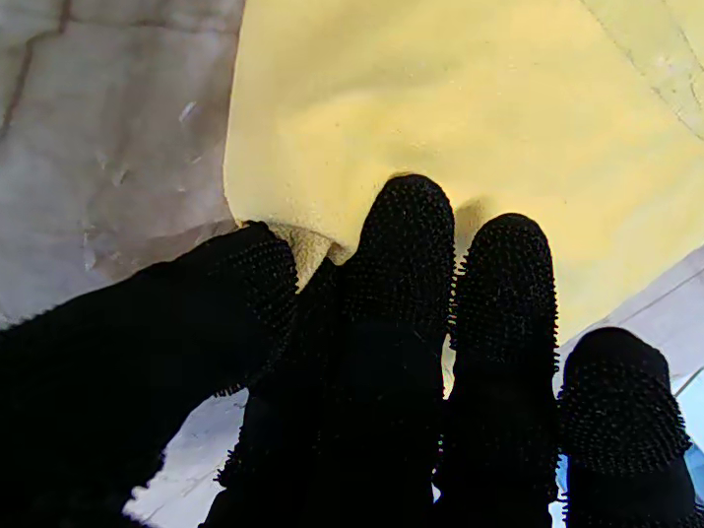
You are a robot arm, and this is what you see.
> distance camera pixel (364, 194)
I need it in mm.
roughly 104 millimeters
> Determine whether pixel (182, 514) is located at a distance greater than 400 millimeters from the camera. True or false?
false
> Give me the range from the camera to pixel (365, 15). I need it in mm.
roughly 80 millimeters
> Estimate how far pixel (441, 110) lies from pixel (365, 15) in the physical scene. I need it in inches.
roughly 1.0 inches
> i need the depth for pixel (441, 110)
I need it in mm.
roughly 98 millimeters
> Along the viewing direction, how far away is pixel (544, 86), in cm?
roughly 10.1 centimeters
